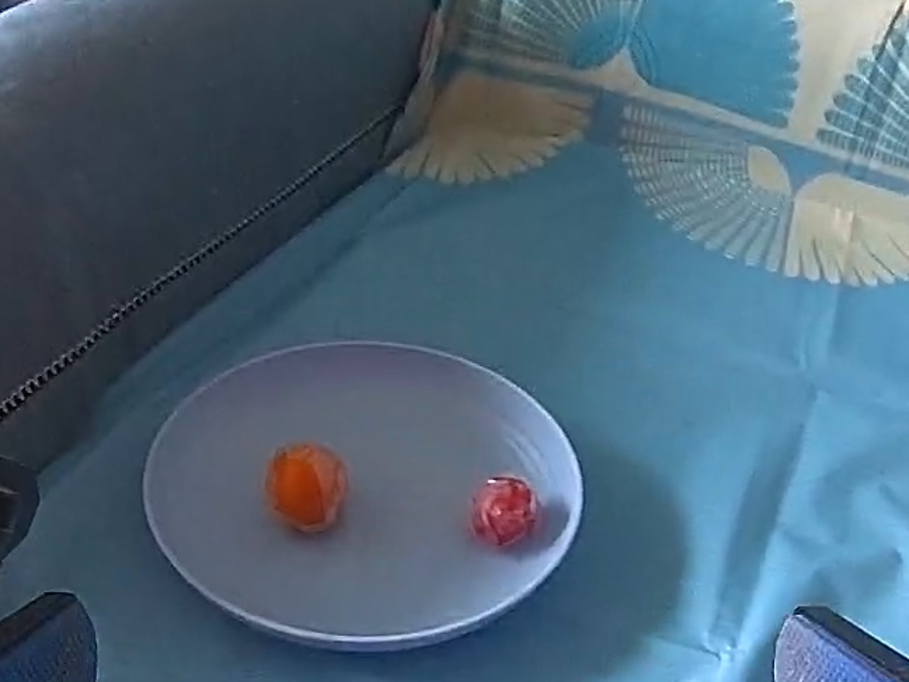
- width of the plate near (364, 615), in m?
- About 0.200 m.
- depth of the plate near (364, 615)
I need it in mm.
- About 430 mm.
